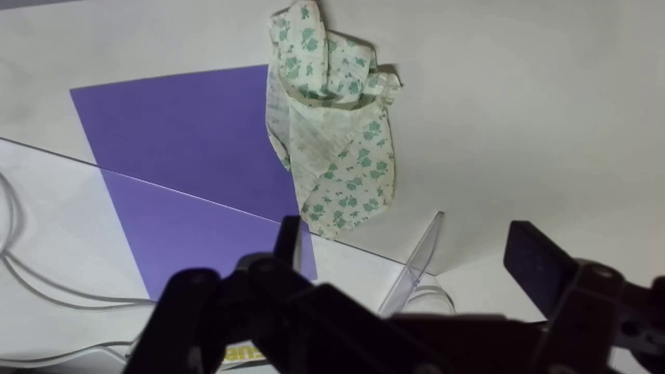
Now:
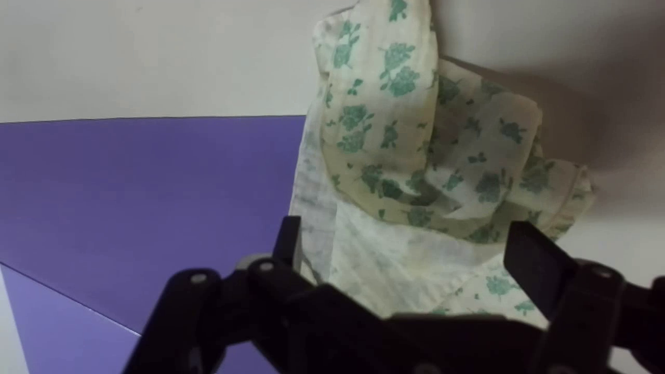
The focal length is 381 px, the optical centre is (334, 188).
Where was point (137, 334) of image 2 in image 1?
[189, 196]
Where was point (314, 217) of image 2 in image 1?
[278, 115]
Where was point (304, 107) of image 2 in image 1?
[266, 60]
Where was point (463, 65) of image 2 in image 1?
[338, 34]
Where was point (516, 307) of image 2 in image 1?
[377, 144]
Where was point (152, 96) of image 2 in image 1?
[185, 62]
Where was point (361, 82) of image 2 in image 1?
[293, 46]
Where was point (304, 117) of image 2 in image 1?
[267, 65]
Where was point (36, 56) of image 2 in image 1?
[115, 45]
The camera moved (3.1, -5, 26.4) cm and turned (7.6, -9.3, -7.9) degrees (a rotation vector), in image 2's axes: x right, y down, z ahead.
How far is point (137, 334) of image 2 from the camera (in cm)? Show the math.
In image 1: (189, 196)
Lens distortion: small
Corrected for the turn = (189, 196) rotated by (-7.6, 9.3, 7.9) degrees = (252, 230)
Disparity in x = 252 - 137 = 115 px
Pixels from centre = 252 - 334 = -82 px
Depth = (focal length * move right - pixels from centre * move ahead) / disparity = (381 * 3.1 - (-82) * 26.4) / 115 = (1181.1 - (-2164.8)) / 115 = 3345.9 / 115 = 29.1 cm
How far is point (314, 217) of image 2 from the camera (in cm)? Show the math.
In image 1: (278, 115)
Lens distortion: small
Corrected for the turn = (278, 115) rotated by (-7.6, 9.3, 7.9) degrees = (347, 164)
Disparity in y = 164 - 217 = -53 px
Pixels from centre = 164 - 188 = -24 px
Depth = (focal length * move down - pixels from centre * move ahead) / disparity = (381 * (-5) - (-24) * 26.4) / (-53) = (-1905 - (-633.6)) / (-53) = -1271.4 / (-53) = 24.0 cm
